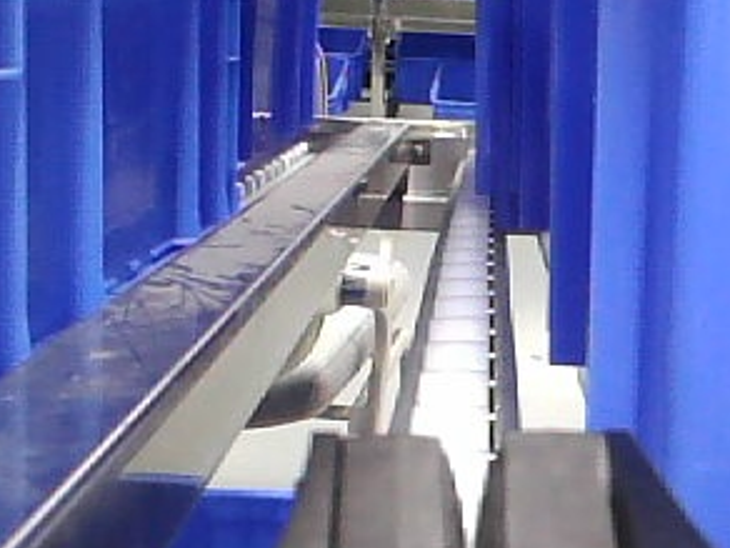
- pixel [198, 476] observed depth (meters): 0.328
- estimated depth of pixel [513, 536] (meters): 0.096
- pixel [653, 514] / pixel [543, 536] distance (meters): 0.009
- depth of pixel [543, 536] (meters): 0.096
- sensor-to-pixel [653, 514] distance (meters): 0.098
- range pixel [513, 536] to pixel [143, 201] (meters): 0.390
